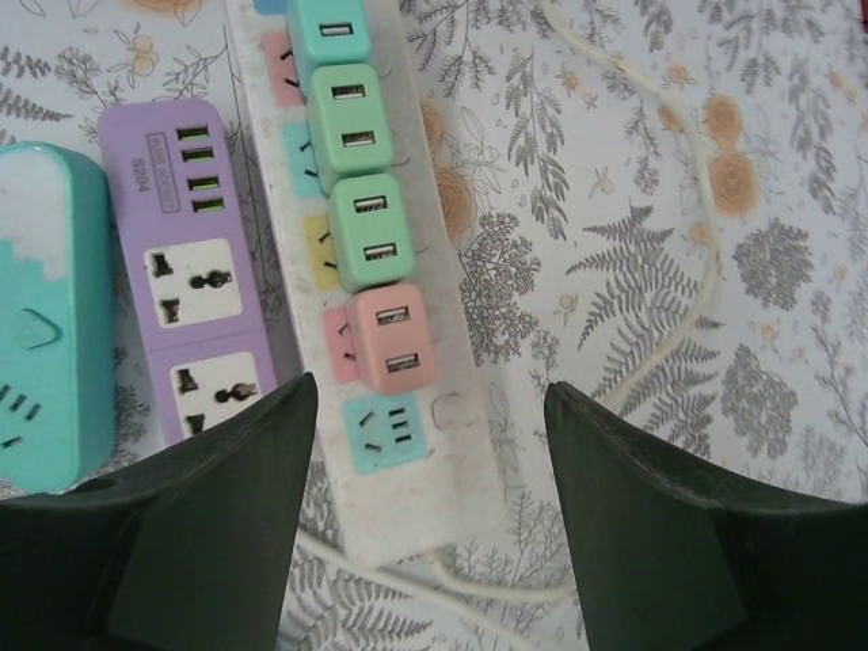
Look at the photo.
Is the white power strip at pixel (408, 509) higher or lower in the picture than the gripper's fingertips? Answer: lower
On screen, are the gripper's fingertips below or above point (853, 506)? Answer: above
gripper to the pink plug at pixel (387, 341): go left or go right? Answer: left
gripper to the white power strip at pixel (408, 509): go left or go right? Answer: left
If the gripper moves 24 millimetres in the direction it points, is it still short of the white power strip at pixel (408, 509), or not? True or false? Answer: false
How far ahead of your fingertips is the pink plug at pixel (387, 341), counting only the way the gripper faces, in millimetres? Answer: ~41 millimetres
